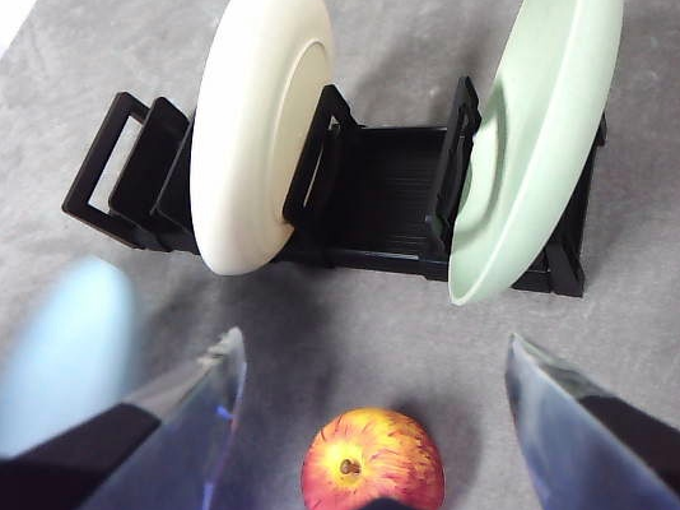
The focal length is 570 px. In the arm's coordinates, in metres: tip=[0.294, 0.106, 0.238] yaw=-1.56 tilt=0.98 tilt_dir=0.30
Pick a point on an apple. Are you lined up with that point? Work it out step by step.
Apple: pixel (369, 454)
Spot straight below the gripper: (532, 490)
Gap right in the image ≈ -0.069 m
Gap up in the image ≈ 0.012 m
Image right, in the arm's axes = (cos(yaw), sin(yaw)) = (cos(-1.56), sin(-1.56)) = (0.011, -1.000)
Image up, in the arm's axes = (-sin(yaw), cos(yaw)) = (1.000, 0.011)
Move = gap right · image right + gap up · image up = -0.069 · (0.011, -1.000) + 0.012 · (1.000, 0.011) = (0.011, 0.069) m
Target = tip + move = (0.294, 0.106) + (0.011, 0.069) = (0.305, 0.175) m
Distance to move = √(0.011² + 0.069²) = 0.070 m
Lined up (within 0.02 m)? 0.070 ≥ 0.02, so no
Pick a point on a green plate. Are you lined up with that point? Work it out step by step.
Green plate: pixel (578, 33)
Spot straight below the gripper: (532, 490)
Gap right in the image ≈ 0.062 m
Gap up in the image ≈ 0.123 m
Image right, in the arm's axes = (cos(yaw), sin(yaw)) = (cos(-1.56), sin(-1.56)) = (0.011, -1.000)
Image up, in the arm's axes = (-sin(yaw), cos(yaw)) = (1.000, 0.011)
Move = gap right · image right + gap up · image up = 0.062 · (0.011, -1.000) + 0.123 · (1.000, 0.011) = (0.124, -0.061) m
Target = tip + move = (0.294, 0.106) + (0.124, -0.061) = (0.418, 0.045) m
Distance to move = √(0.124² + (-0.061)²) = 0.138 m
Lined up (within 0.02 m)? 0.138 ≥ 0.02, so no
